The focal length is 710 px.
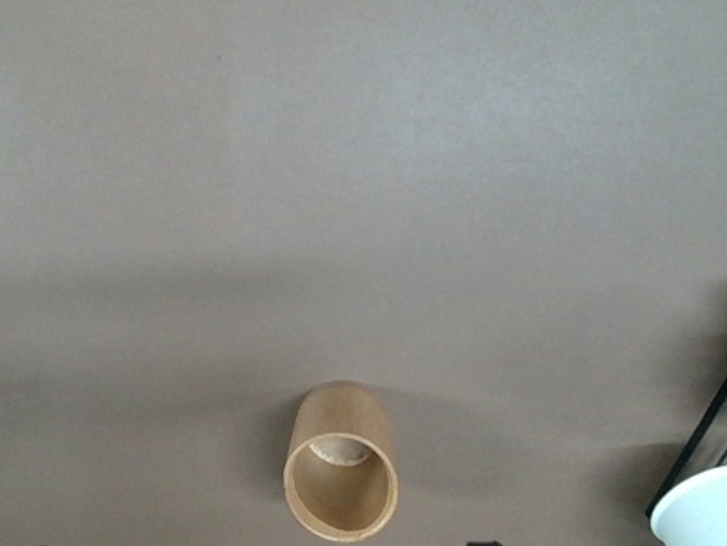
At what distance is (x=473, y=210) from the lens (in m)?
0.585

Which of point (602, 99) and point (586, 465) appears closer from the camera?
point (602, 99)

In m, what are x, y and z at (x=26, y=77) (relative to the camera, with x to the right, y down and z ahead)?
(-0.278, -0.161, 0.562)

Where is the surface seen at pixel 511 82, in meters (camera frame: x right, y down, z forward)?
(0.116, -0.150, 0.571)

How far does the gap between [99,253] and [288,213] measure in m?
0.165

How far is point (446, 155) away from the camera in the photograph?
0.578 m

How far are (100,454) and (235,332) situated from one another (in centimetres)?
16.8

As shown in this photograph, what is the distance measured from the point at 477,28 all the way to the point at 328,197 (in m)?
0.176

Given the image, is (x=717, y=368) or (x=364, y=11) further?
(x=717, y=368)

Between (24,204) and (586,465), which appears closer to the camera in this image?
(24,204)

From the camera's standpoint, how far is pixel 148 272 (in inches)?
23.08

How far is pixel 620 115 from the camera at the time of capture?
576mm

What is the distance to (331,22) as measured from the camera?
561 millimetres

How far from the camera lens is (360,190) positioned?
1.905 feet

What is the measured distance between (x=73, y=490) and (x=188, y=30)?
414 mm

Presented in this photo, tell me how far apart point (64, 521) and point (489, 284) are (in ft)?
1.433

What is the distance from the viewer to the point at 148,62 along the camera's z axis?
0.562 metres

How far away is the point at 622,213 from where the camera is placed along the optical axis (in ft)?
1.926

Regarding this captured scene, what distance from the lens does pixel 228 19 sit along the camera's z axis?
1.834 ft

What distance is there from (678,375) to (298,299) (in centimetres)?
32.5

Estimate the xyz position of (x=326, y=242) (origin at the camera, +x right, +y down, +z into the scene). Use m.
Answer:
(-0.032, -0.025, 0.586)
